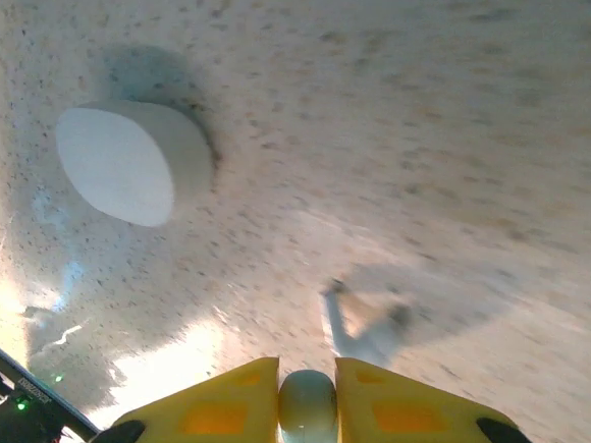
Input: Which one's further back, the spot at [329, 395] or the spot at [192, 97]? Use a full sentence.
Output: Given the spot at [329, 395] and the spot at [192, 97], the farther one from the lens is the spot at [192, 97].
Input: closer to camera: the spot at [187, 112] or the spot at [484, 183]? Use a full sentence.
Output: When the spot at [187, 112] and the spot at [484, 183] are compared by distance to the camera, the closer is the spot at [484, 183].
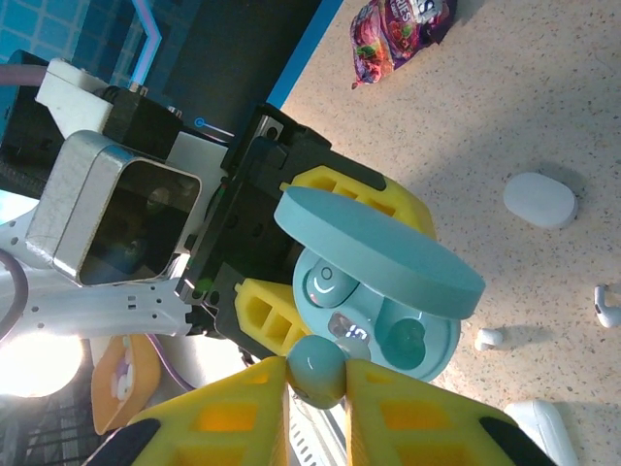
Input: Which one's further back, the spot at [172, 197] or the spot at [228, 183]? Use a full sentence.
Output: Given the spot at [172, 197] and the spot at [228, 183], the farther one from the lens is the spot at [228, 183].
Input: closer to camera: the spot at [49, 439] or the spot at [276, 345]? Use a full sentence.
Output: When the spot at [49, 439] and the spot at [276, 345] are compared by distance to the camera, the closer is the spot at [276, 345].
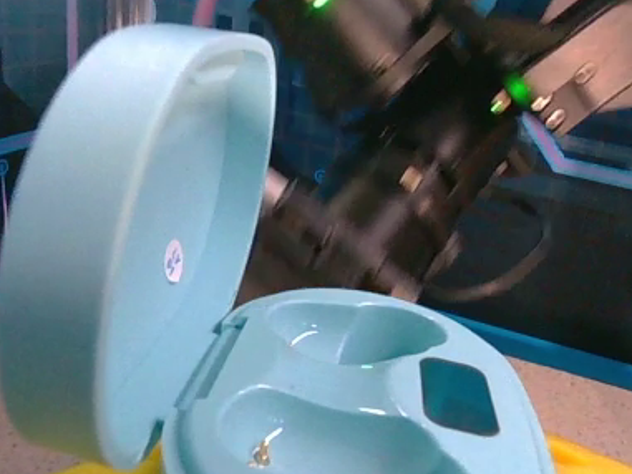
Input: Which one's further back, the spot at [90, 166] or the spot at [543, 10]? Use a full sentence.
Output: Given the spot at [90, 166] and the spot at [543, 10], the farther one from the lens is the spot at [543, 10].
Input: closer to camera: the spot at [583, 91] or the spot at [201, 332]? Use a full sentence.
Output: When the spot at [583, 91] and the spot at [201, 332] are compared by distance to the camera, the closer is the spot at [201, 332].
